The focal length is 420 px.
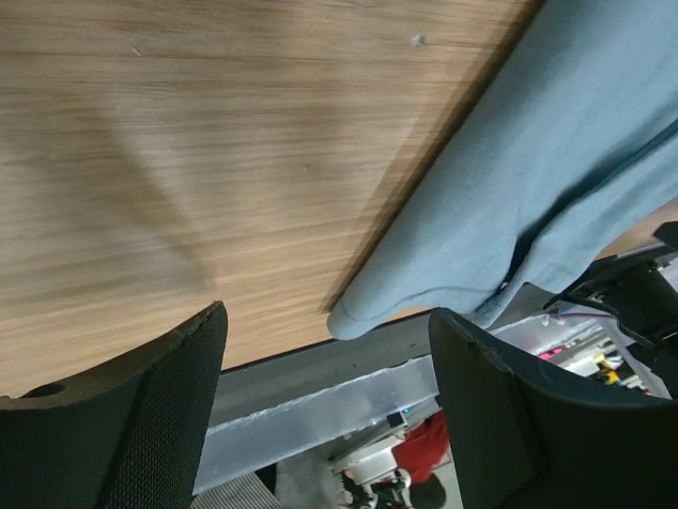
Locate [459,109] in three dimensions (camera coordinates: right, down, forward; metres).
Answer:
(0.036, -0.043, 0.124)

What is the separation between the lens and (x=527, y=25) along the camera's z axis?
106 millimetres

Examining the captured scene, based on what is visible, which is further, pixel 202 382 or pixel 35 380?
pixel 35 380

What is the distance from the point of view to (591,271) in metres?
0.404

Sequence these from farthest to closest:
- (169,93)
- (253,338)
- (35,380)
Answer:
1. (253,338)
2. (35,380)
3. (169,93)

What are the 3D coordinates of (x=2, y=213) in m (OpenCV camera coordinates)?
(-0.074, -0.009, 0.092)

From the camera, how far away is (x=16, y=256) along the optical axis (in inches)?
4.08

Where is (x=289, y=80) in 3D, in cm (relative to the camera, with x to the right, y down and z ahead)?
(-1.1, -3.8, 9.3)

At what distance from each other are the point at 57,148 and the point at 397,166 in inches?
3.64

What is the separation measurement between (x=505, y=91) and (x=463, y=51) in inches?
0.70

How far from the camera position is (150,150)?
9.3 cm

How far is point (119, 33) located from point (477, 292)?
19.5cm

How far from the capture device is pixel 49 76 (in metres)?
0.072

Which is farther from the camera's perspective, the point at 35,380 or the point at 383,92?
the point at 35,380

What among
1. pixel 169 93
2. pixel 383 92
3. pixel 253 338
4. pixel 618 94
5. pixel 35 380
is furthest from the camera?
pixel 253 338

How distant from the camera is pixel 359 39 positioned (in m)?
0.091

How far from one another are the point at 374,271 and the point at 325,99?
9.0cm

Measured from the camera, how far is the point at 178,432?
0.101 metres

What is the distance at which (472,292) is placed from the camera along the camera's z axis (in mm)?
219

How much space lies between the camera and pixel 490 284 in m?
0.218

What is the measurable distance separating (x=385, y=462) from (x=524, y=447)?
3.042ft

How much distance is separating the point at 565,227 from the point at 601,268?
252 millimetres

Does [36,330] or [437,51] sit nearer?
[437,51]
